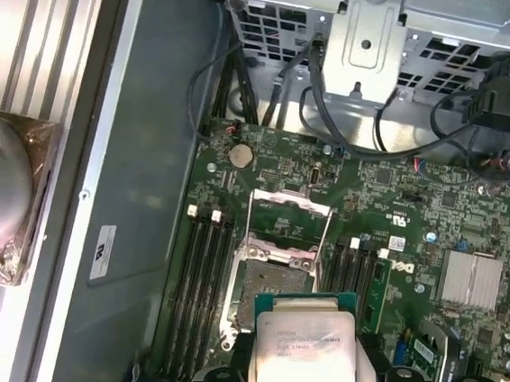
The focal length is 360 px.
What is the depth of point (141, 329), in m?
0.289
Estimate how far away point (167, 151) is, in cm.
25.7
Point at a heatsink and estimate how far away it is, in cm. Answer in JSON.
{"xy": [471, 281], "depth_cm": 29.0}
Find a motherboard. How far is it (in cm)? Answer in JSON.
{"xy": [405, 195], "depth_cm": 30.3}
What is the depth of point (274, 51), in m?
0.304
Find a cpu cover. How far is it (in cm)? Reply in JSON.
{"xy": [287, 197], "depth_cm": 30.7}
